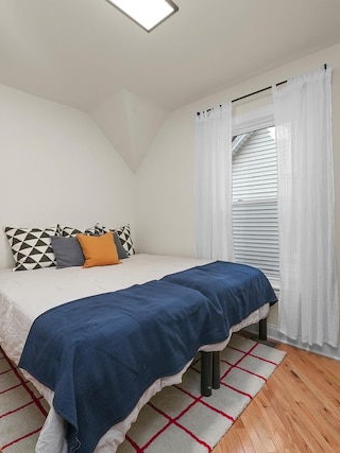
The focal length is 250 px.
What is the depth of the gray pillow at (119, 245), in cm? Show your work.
Opposite edges: (114, 231), (123, 258)
Real size ≈ 33.7 cm
Size in pixels = √((123 − 114)² + (258 − 231)²) = 28 px
Distance from the camera = focal length × real size ÷ size in pixels = 250 × 33.7 ÷ 28 = 300.9 cm
